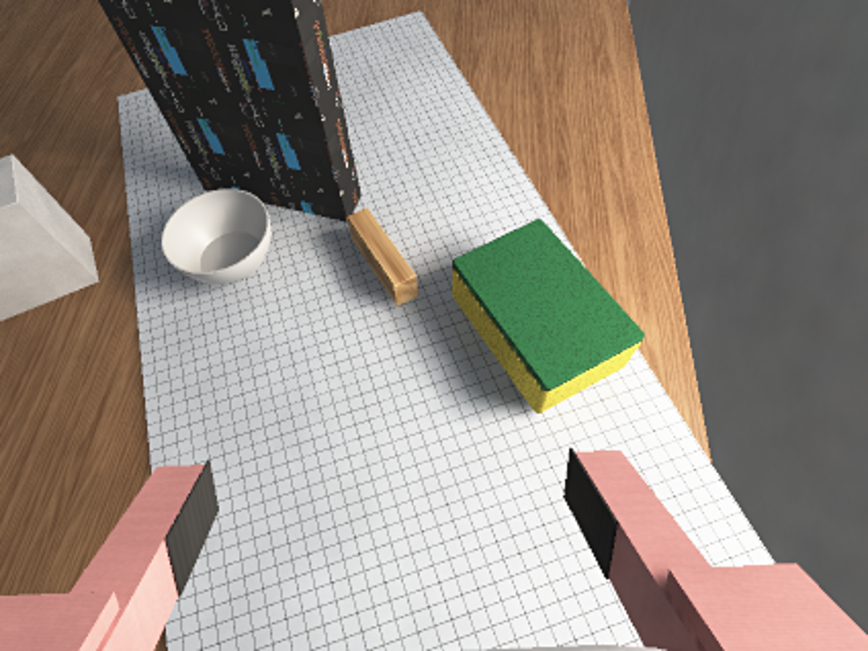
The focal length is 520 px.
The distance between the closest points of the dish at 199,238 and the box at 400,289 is 5.6 cm.
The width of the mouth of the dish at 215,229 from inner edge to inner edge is 7.7 cm.
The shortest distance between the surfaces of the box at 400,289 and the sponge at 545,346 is 2.4 cm.
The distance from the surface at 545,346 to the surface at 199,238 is 27.9 cm.
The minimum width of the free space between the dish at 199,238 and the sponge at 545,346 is 13.6 cm.
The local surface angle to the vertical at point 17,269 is 0 degrees.
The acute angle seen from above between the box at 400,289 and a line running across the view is 59 degrees.
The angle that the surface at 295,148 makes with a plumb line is 0 degrees.
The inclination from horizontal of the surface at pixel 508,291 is 0 degrees.
